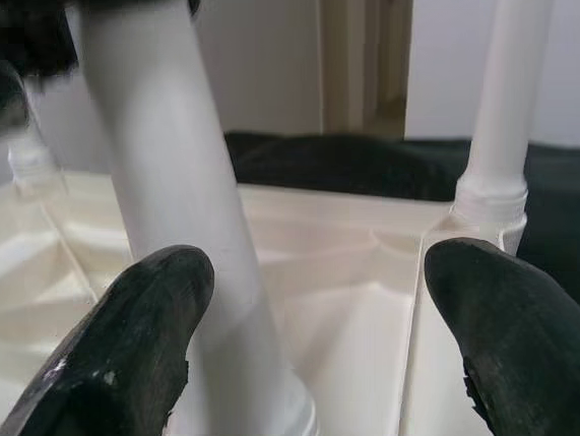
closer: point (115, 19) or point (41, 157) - point (115, 19)
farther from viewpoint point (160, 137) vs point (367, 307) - point (367, 307)
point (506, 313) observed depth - 7cm
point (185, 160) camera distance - 11cm
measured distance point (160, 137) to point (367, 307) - 21cm
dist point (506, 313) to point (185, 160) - 9cm
